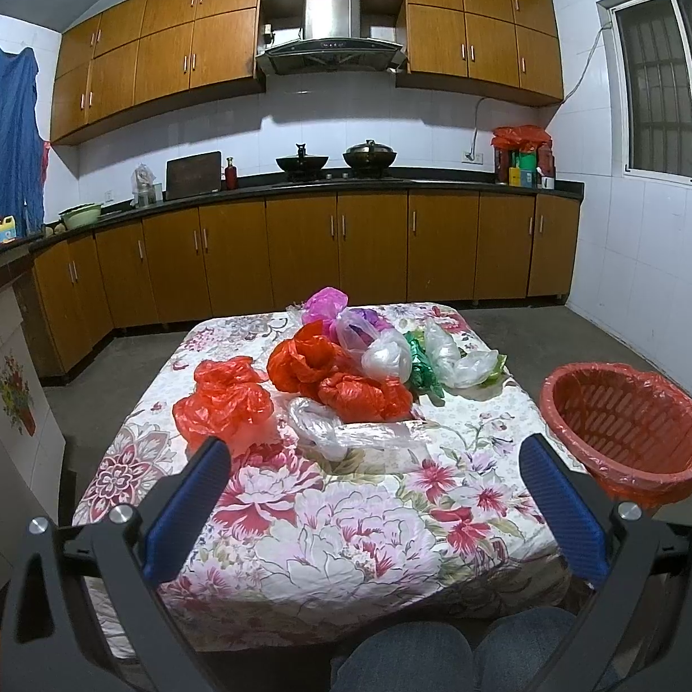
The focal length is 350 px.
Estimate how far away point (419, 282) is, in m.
1.951
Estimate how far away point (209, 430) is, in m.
0.303
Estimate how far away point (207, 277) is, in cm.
174.4
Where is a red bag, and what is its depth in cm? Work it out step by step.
Location: (358, 399)
Opposite edges: (318, 397), (412, 397)
Span in the image = 412 − 318 = 94 px
True span ≈ 10.1 cm
Depth = focal length × true span ÷ span in the image = 350 × 10.1 ÷ 94 = 37.6 cm
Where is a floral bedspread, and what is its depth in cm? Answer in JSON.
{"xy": [308, 549], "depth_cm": 24.6}
